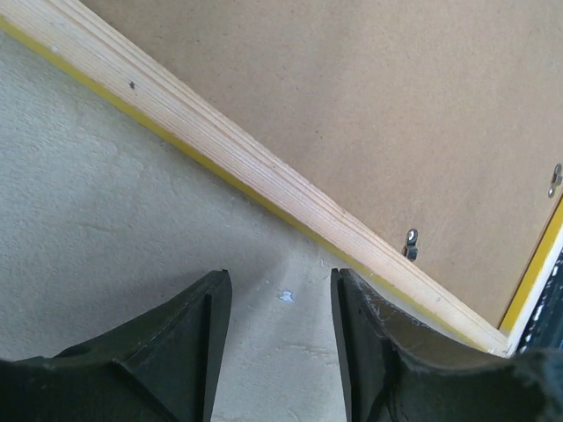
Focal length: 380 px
Query: how far ahead of the gripper tips is the hardboard backing along its axis
1) 1.5 in
2) 3.2 in
Result: 2) 3.2 in
Query: gripper axis vs the hardboard backing: inside 1 in?
1) No
2) Yes
Result: 1) No
